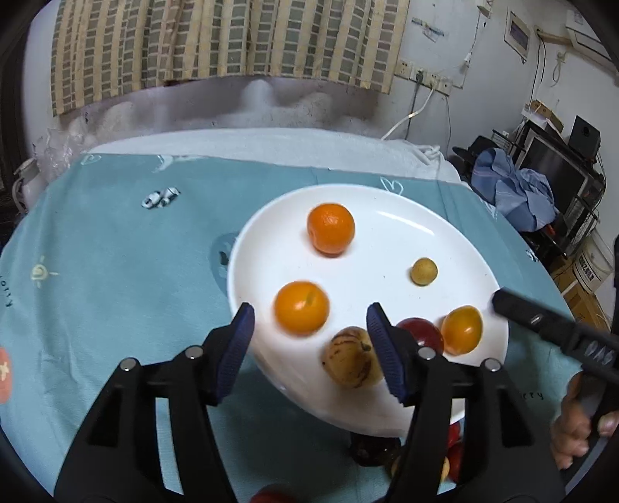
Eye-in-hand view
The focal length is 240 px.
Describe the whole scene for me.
A black gripper reaches over a table in a cluttered room, with a second dark device held by a hand at the right. The furnishings include a patterned curtain along the back wall and electronics on a stand to the right. Various round, fruit-like items are gathered in the middle of the work area.
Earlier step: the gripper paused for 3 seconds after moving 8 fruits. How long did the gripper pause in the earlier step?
The gripper paused for 3 seconds.
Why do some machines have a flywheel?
A flywheel stores rotational energy and helps keep the machine's speed steady.
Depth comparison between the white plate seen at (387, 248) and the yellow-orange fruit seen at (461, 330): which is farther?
The white plate.
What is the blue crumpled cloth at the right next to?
A stand with electronics
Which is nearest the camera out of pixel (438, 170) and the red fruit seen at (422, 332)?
The red fruit seen at (422, 332).
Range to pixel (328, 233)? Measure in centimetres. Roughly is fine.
20 cm.
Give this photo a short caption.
Gripper over a plate of fruit
